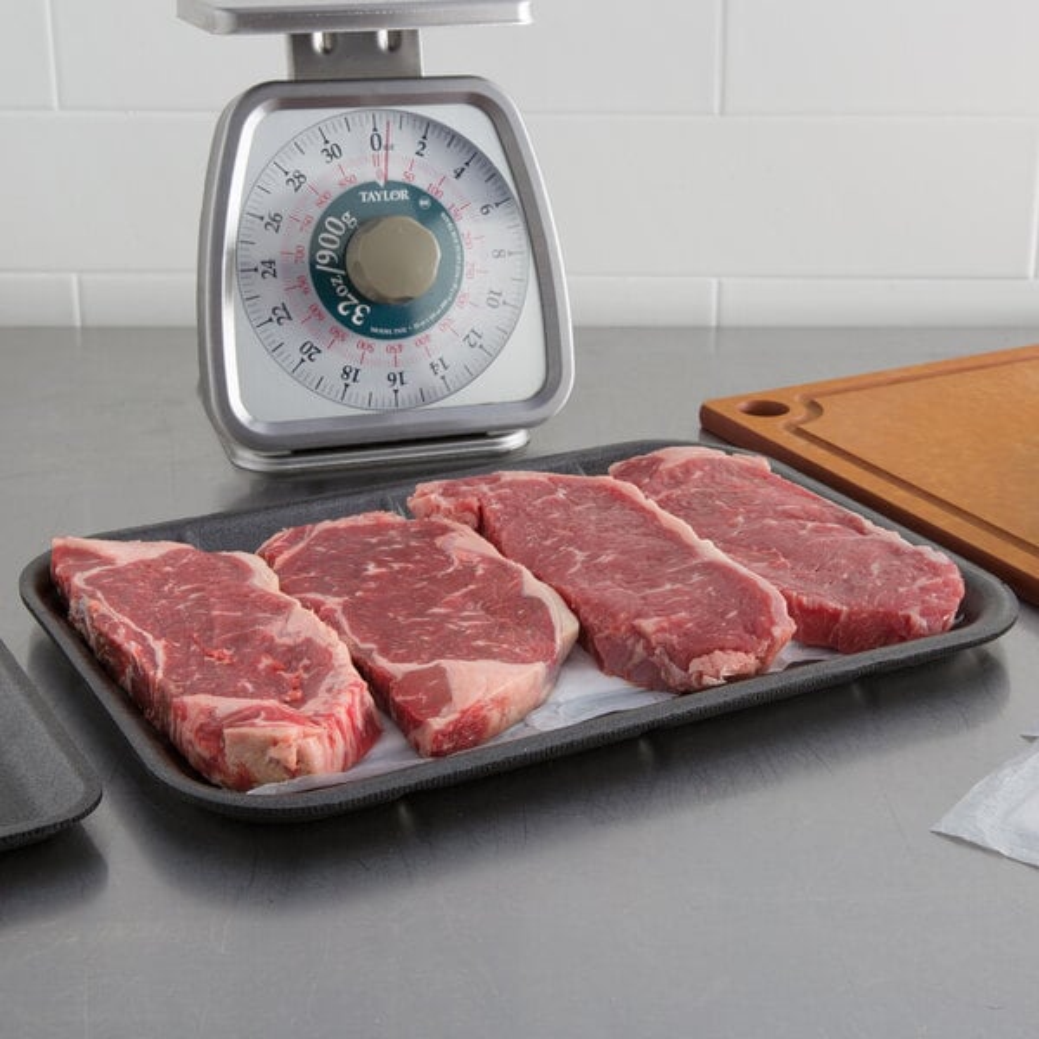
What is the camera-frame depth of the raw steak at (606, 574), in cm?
100.4
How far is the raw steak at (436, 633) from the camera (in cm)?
97.8
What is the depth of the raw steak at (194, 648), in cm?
94.2
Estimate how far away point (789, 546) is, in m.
1.029
